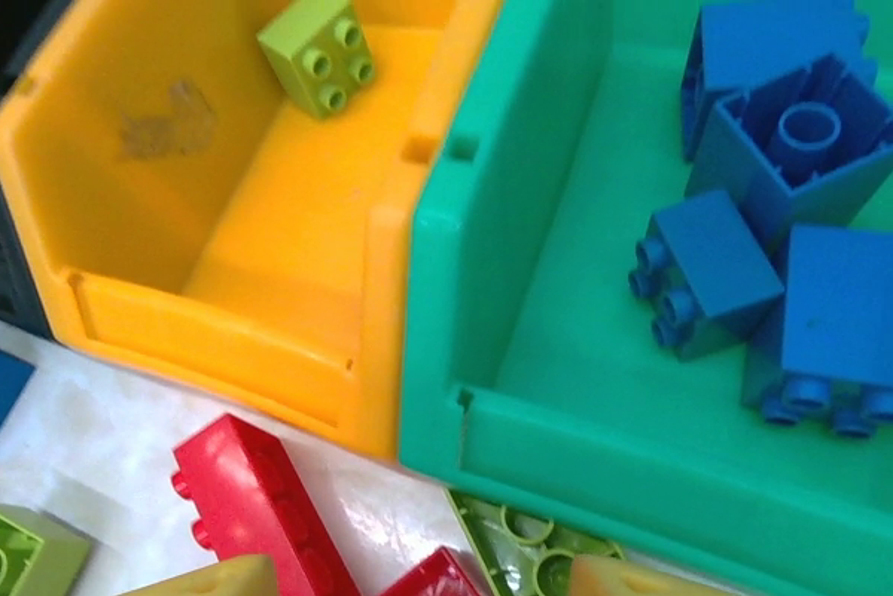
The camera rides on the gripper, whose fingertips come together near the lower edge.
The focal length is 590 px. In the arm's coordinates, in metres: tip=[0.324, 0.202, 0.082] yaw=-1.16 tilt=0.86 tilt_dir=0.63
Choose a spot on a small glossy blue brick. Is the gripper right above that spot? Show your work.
Small glossy blue brick: pixel (822, 356)
Spot straight below the gripper: (476, 590)
Error right in the image ≈ 0.082 m
Error up in the image ≈ 0.047 m
Image right, in the arm's axes = (cos(yaw), sin(yaw)) = (cos(-1.16), sin(-1.16)) = (0.399, -0.917)
Image up, in the arm's axes = (-sin(yaw), cos(yaw)) = (0.917, 0.399)
Move = error right * image right + error up * image up = 0.082 * (0.399, -0.917) + 0.047 * (0.917, 0.399) = (0.076, -0.056) m
New position = tip + move = (0.324, 0.202) + (0.076, -0.056) = (0.400, 0.146) m
Length of the move = sqrt(0.076^2 + (-0.056)^2) = 0.094 m
Lined up (within 0.02 m)? 0.094 >= 0.02, so no
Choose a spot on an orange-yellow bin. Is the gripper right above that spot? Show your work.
Orange-yellow bin: pixel (216, 234)
Spot straight below the gripper: (476, 590)
Error right in the image ≈ -0.095 m
Error up in the image ≈ 0.127 m
Image right, in the arm's axes = (cos(yaw), sin(yaw)) = (cos(-1.16), sin(-1.16)) = (0.399, -0.917)
Image up, in the arm's axes = (-sin(yaw), cos(yaw)) = (0.917, 0.399)
Move = error right * image right + error up * image up = -0.095 * (0.399, -0.917) + 0.127 * (0.917, 0.399) = (0.079, 0.138) m
New position = tip + move = (0.324, 0.202) + (0.079, 0.138) = (0.403, 0.340) m
Length of the move = sqrt(0.079^2 + 0.138^2) = 0.159 m
Lined up (within 0.02 m)? 0.159 >= 0.02, so no
